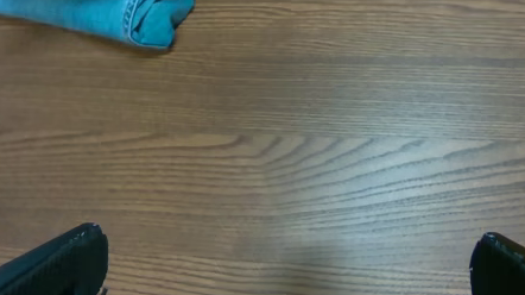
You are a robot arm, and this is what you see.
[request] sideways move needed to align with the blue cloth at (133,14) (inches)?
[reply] 6.7 inches to the left.
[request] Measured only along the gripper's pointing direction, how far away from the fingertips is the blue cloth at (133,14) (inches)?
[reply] 13.4 inches from the fingertips.
